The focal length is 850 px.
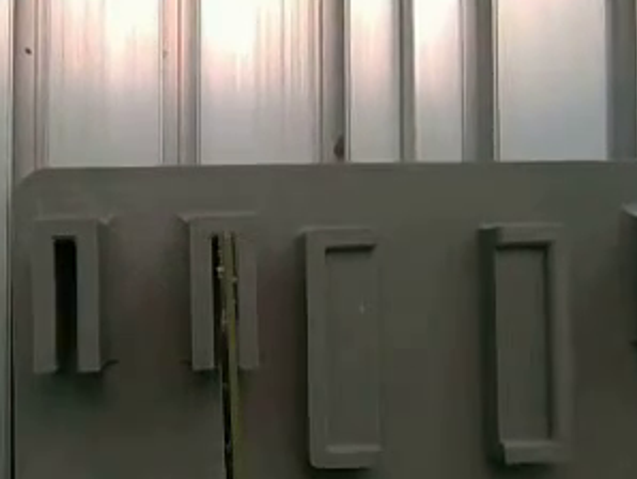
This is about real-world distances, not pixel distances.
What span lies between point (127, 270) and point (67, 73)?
5.5cm

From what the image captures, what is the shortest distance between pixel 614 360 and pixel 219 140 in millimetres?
118

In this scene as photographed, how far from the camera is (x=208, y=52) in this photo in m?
0.225

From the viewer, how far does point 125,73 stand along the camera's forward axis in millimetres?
221

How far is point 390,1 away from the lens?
0.773ft

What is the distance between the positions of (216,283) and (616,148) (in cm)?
11.8

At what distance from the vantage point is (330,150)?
231 millimetres

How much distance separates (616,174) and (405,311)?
67 millimetres

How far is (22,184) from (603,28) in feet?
0.531

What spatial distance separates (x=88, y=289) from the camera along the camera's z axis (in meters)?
0.190

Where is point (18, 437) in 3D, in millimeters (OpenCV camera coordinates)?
(-76, 51, 207)

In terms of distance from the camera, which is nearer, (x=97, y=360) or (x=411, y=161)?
(x=97, y=360)

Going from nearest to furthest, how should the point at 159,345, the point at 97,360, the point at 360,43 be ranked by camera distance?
the point at 97,360, the point at 159,345, the point at 360,43

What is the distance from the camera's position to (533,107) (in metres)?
0.240

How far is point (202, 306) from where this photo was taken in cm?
20.2

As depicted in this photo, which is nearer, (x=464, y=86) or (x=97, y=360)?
(x=97, y=360)

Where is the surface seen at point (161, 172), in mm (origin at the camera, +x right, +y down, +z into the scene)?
(-40, -17, 214)

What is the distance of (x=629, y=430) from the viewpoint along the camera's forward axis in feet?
0.763

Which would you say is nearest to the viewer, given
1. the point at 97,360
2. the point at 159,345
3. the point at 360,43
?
the point at 97,360

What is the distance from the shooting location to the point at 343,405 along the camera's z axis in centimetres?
21.0

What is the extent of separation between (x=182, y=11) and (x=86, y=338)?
9.5cm

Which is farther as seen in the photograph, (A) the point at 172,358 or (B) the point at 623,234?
(B) the point at 623,234

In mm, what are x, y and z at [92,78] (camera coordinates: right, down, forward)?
(-60, -43, 220)
